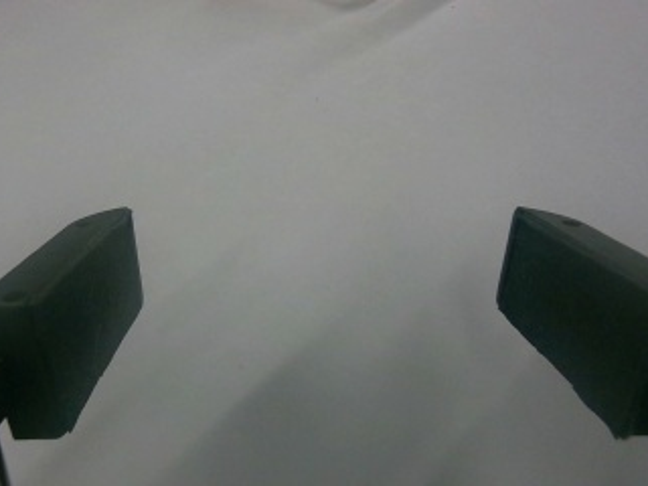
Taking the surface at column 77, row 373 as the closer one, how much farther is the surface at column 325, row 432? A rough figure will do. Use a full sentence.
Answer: From the viewpoint, the surface at column 325, row 432 is farther than the surface at column 77, row 373 by approximately 37 mm.
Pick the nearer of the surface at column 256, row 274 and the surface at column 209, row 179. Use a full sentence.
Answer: From the camera's viewpoint, the closer of the surface at column 256, row 274 and the surface at column 209, row 179 is the surface at column 256, row 274.
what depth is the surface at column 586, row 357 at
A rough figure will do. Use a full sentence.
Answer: Along the camera's viewing axis, the surface at column 586, row 357 is 79 mm out.
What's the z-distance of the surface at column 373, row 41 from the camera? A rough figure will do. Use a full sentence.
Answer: The estimated depth of the surface at column 373, row 41 from the camera is 220 mm.
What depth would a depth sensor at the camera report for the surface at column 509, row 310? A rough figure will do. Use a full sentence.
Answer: Looking through the camera, the surface at column 509, row 310 is about 107 mm away.
